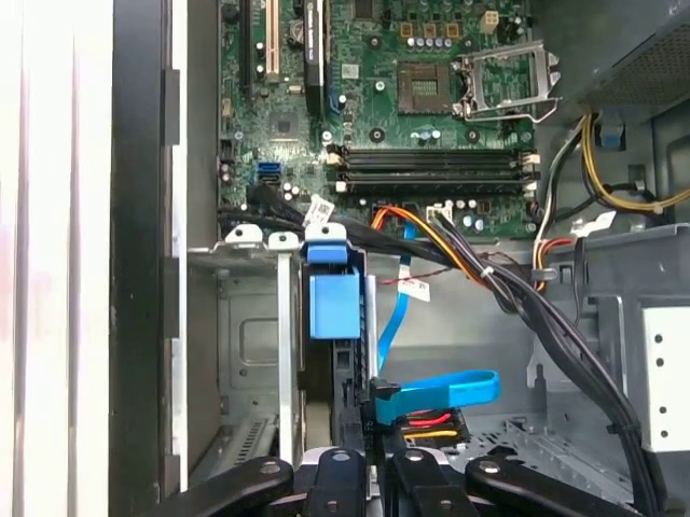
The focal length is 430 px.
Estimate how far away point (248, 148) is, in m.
0.322
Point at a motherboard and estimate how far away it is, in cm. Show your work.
Position in the image: (358, 102)
Edge pixels: (219, 119), (534, 119)
Apparent size = 534 - 219 = 315 px
Real size ≈ 24.3 cm
Depth = focal length × real size / apparent size = 430 × 24.3 / 315 = 33.2 cm
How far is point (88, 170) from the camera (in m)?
0.333
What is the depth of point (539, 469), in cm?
25.7
